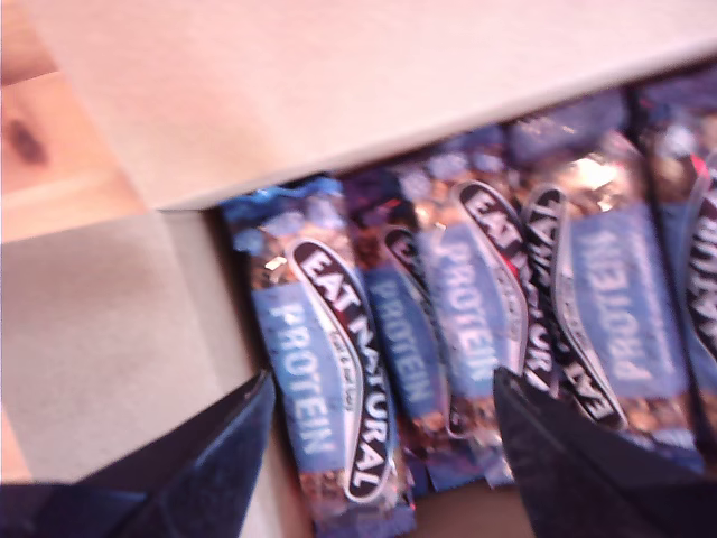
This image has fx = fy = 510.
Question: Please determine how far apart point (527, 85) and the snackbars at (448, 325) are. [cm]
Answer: 9.2 centimetres

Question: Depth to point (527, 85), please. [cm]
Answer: 12.8 centimetres

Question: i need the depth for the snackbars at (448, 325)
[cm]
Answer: 19.1 centimetres

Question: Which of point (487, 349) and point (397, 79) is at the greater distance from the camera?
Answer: point (487, 349)

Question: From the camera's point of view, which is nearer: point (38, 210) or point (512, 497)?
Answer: point (512, 497)

